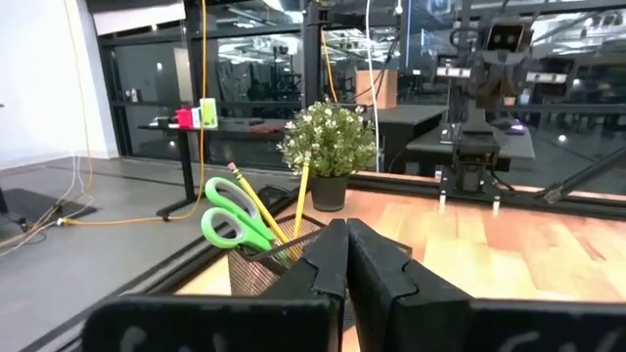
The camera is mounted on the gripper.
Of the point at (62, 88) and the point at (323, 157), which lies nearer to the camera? The point at (323, 157).
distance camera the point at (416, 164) Roughly 1010 mm.
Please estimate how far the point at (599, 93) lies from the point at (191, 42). Roughly 4006 mm.
